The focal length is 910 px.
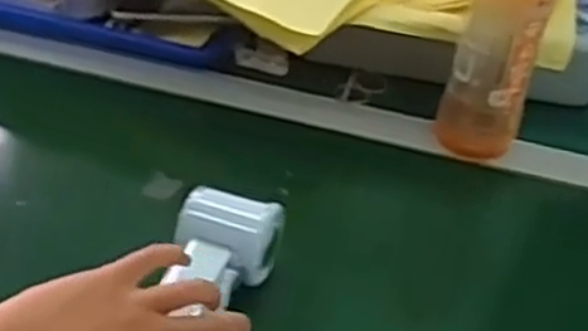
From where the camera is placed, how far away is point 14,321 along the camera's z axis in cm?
44.3

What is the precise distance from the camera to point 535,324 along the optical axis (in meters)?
0.995

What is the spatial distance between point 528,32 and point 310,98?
197 millimetres

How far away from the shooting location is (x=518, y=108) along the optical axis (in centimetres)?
72.3

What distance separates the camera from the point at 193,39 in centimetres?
81.9

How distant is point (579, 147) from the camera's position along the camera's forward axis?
2.761 feet

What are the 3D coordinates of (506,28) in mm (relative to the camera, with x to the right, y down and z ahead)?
(155, -100, 683)

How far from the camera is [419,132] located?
780 mm

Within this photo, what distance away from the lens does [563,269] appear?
0.985 metres

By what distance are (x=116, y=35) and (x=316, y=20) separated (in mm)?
200

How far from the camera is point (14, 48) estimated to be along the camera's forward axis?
825mm

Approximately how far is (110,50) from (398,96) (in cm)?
26.4

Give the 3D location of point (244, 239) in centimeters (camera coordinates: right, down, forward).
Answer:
(-3.2, 4.8, 58.4)

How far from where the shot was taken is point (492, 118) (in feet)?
2.373

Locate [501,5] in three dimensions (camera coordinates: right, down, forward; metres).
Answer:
(0.150, -0.116, 0.677)

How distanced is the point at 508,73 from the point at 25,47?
426 millimetres
